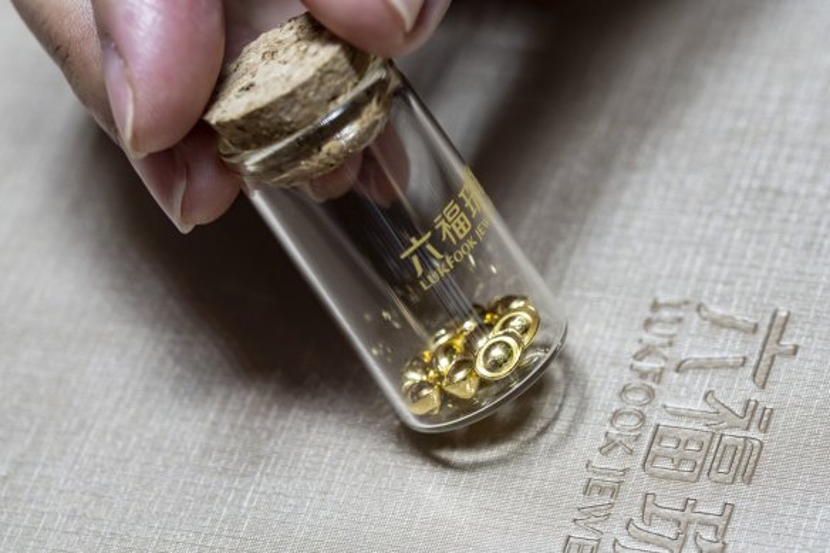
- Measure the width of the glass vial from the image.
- Approx. 0.8 inches
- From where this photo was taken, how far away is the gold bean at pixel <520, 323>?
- Approx. 8.9 inches
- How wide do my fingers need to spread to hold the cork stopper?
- Approx. 0.7 inches
